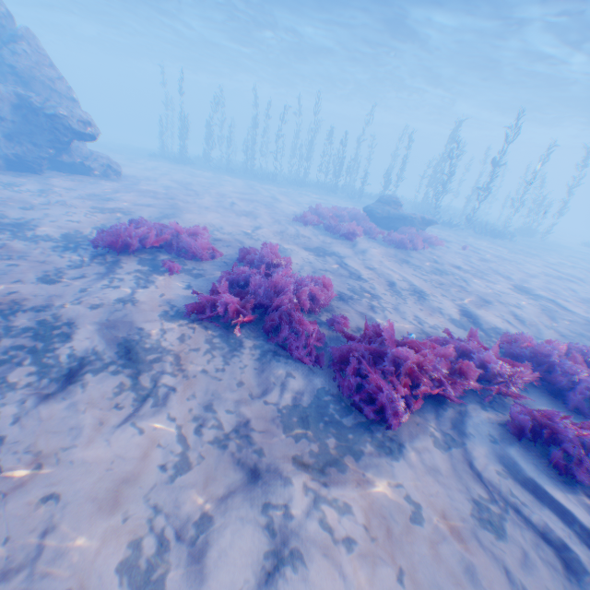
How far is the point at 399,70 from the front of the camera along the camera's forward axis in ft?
102

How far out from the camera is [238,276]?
651 cm

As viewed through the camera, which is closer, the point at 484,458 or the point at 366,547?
the point at 366,547

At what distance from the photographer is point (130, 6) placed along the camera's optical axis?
2883 centimetres

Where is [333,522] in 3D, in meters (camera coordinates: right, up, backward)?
(0.35, -2.08, -2.70)

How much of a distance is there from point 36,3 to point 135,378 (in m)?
52.9

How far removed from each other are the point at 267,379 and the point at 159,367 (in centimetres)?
148

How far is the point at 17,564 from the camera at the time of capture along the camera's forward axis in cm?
208

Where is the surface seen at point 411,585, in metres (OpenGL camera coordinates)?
(0.94, -2.35, -2.38)

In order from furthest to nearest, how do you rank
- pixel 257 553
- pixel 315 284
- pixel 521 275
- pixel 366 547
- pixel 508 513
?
pixel 521 275, pixel 315 284, pixel 508 513, pixel 366 547, pixel 257 553

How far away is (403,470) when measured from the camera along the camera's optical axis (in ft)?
10.8

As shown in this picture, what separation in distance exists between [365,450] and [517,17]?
87.4 feet

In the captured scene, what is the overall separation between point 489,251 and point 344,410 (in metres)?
17.3

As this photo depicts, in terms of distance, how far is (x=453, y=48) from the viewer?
23.6 m

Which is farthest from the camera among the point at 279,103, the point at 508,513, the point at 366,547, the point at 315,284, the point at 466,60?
the point at 279,103

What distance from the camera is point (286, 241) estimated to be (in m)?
10.9

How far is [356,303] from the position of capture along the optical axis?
7.09 meters

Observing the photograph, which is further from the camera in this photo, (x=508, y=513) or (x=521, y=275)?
(x=521, y=275)

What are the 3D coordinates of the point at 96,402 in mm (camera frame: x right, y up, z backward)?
(-2262, -1223, -3359)

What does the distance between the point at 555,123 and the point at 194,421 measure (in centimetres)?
5509

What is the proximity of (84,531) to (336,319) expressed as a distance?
4539mm

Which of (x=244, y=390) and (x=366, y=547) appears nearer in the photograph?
(x=366, y=547)

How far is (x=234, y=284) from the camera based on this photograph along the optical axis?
617cm
